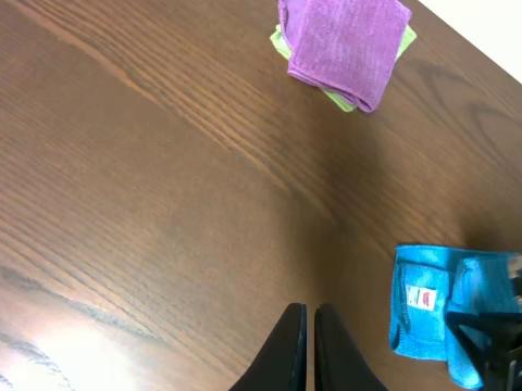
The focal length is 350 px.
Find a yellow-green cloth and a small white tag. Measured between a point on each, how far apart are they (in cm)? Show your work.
Yellow-green cloth: at (277, 39), depth ≈ 41.2 cm
Small white tag: at (420, 294), depth ≈ 38.3 cm
Gap in the image plane ≈ 33.1 cm
Depth gap = 41.2 - 38.3 = 2.9 cm
Distance = sqrt(gap in the image plane^2 + depth gap^2) = sqrt(33.1^2 + 2.9^2) = 33.2 cm
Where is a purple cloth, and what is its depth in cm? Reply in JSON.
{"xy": [343, 33], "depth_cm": 37.5}
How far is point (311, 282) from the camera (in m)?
0.36
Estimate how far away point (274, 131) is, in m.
0.39
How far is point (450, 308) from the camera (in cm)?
37.0
